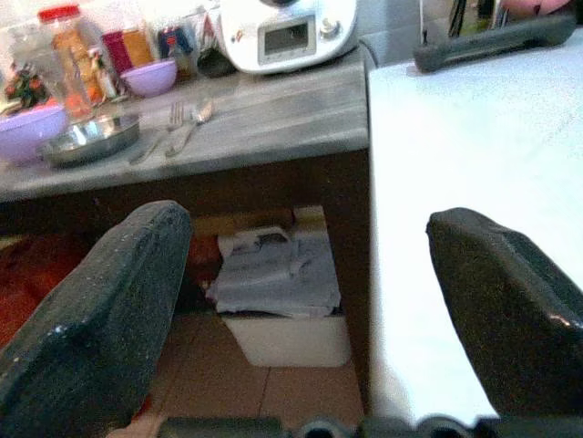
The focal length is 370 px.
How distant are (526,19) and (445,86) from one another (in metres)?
0.17

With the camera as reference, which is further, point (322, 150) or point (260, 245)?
point (260, 245)

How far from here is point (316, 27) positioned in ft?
2.34

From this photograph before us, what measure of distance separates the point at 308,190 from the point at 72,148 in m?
0.32

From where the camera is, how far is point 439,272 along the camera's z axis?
9.7 centimetres

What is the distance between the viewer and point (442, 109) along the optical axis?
0.40 meters

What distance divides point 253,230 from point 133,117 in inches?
20.11

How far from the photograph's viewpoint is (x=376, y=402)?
0.14 m

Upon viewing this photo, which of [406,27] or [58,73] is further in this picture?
[406,27]

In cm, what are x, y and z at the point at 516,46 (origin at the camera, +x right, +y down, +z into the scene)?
(32.4, -24.3, 53.2)

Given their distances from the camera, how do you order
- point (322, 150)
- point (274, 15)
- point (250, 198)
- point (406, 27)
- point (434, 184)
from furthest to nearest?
point (406, 27)
point (274, 15)
point (250, 198)
point (322, 150)
point (434, 184)

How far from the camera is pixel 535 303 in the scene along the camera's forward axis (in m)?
0.06

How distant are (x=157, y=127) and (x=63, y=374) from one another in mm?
605

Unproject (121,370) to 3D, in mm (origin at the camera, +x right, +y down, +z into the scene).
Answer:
(-30, 27, 65)

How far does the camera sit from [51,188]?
0.49m

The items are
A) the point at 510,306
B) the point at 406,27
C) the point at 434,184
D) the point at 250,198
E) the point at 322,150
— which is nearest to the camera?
the point at 510,306

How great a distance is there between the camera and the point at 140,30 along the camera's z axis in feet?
3.19

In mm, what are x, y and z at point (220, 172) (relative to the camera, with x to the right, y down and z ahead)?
(-84, -52, 437)

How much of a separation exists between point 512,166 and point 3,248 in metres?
1.14

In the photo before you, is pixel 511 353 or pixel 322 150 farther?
pixel 322 150

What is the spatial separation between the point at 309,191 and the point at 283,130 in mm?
80

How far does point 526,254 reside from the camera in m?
0.07

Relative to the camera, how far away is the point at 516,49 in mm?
535
